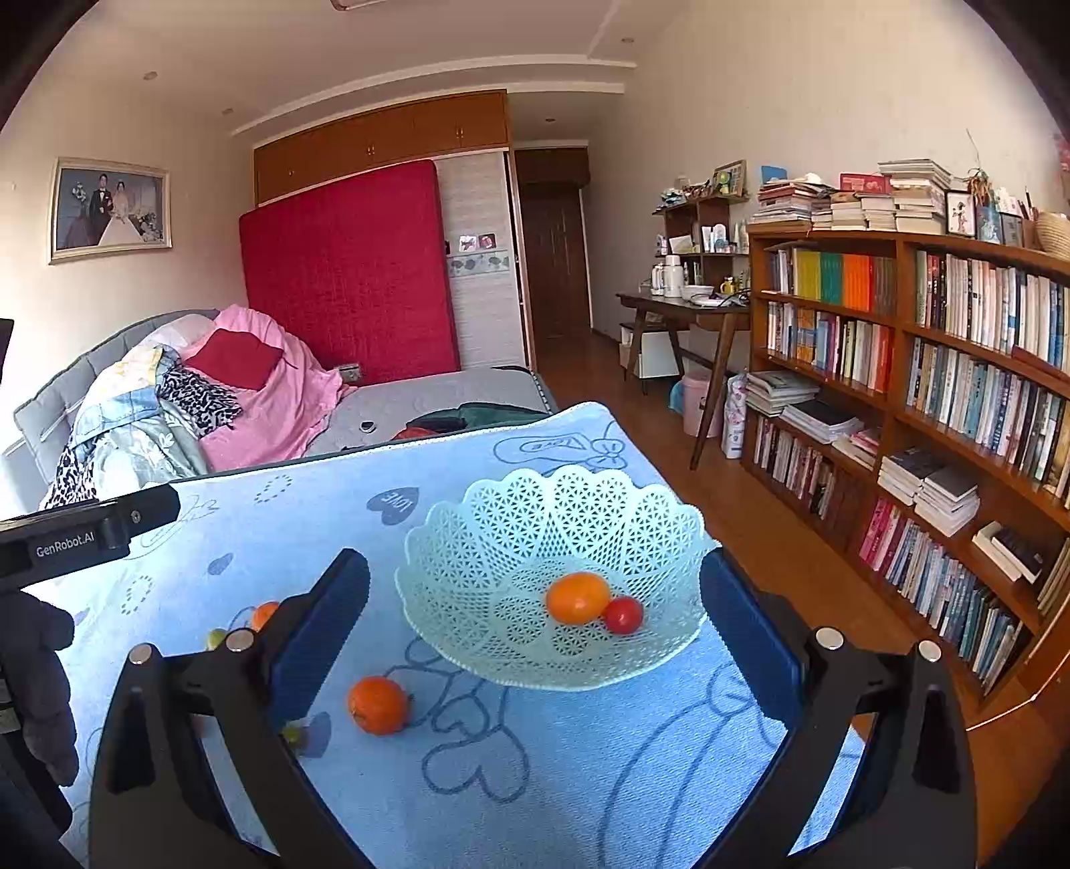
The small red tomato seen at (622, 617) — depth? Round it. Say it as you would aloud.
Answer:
Twenty-four centimetres.
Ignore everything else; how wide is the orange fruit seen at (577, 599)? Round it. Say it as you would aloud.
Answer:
Four centimetres.
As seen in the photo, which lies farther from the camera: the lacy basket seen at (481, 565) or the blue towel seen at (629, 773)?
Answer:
The lacy basket.
